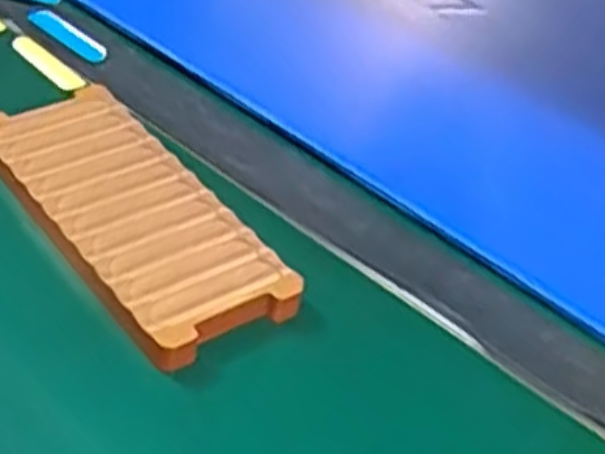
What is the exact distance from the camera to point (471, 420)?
1.247 feet

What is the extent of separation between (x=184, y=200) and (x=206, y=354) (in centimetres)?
8.2

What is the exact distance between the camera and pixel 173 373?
37.9cm

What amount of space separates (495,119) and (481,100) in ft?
0.066

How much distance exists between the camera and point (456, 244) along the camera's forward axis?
1.551 ft

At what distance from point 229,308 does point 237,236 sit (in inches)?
1.71

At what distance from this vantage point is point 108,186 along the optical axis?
1.433 ft

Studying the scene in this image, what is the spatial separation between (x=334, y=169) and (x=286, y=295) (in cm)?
11.7

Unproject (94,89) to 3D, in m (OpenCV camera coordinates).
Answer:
(-0.107, -0.070, 0.489)

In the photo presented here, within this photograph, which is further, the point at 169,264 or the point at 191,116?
the point at 191,116

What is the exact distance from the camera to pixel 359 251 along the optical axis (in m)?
0.450

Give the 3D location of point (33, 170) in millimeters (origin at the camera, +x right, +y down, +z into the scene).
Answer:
(-125, -27, 438)

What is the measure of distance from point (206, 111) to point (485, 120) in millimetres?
157

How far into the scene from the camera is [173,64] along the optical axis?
1.838 feet

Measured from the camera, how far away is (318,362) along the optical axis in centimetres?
39.5

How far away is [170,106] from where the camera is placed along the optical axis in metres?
0.527

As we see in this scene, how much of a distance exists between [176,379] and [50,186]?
0.118m

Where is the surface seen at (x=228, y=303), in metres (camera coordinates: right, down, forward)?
(-0.031, 0.032, 0.394)

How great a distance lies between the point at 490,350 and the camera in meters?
0.415

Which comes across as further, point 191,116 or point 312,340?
point 191,116
